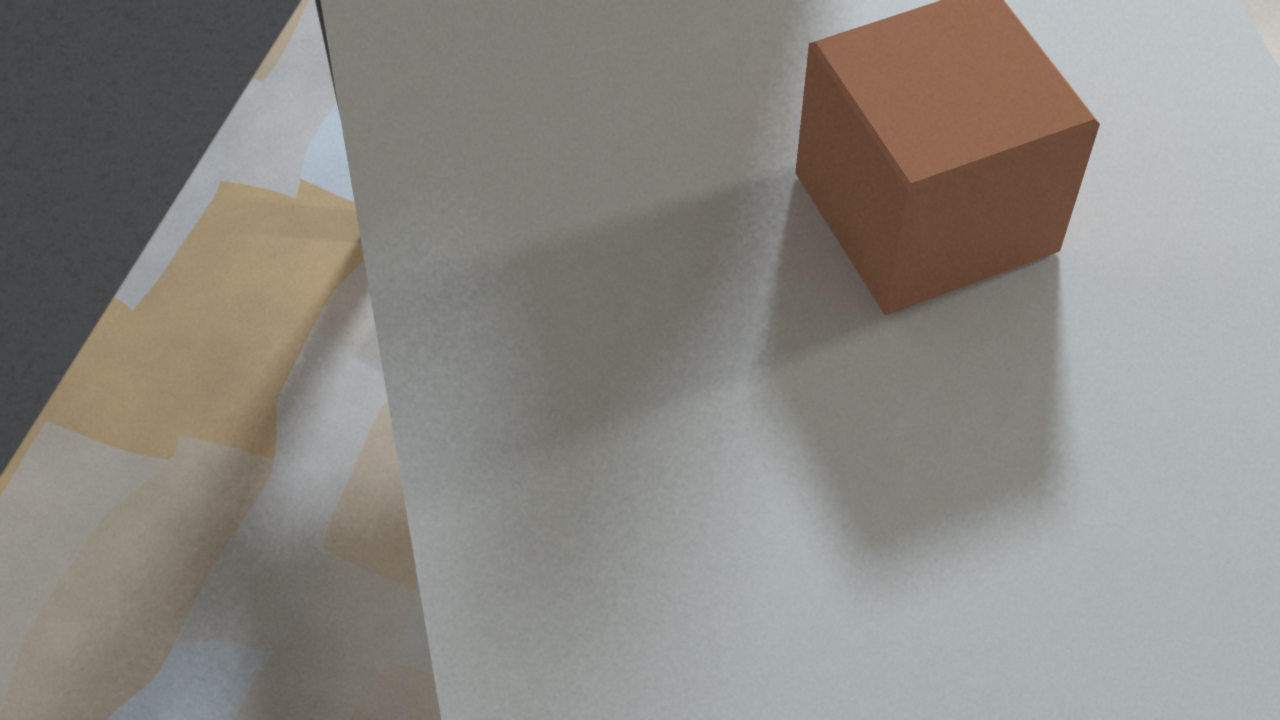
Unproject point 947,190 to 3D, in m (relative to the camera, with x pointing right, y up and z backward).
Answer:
(0.056, 0.031, -0.320)

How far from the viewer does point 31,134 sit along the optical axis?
1721 mm

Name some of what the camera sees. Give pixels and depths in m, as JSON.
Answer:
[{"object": "cube", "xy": [941, 147], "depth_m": 0.319}]

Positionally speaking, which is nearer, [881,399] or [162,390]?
[881,399]

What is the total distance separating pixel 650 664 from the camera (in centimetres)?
30.6

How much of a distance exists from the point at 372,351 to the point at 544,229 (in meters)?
0.451

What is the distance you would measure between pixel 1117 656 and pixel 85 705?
508 mm

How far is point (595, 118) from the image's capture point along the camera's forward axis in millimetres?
377

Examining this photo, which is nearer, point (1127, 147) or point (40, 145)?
point (1127, 147)

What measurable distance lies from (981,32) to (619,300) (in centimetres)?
8.7

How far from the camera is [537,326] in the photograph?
1.137 ft

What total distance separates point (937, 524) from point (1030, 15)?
5.26 inches

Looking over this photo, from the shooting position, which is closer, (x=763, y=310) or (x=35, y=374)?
(x=763, y=310)

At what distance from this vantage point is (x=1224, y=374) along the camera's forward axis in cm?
33.9

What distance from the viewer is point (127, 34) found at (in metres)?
1.797

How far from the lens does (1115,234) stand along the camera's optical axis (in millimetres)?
359

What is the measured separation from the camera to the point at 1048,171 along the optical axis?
0.329 metres

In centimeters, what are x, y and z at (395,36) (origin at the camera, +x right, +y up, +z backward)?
(-5.4, 7.2, -39.1)
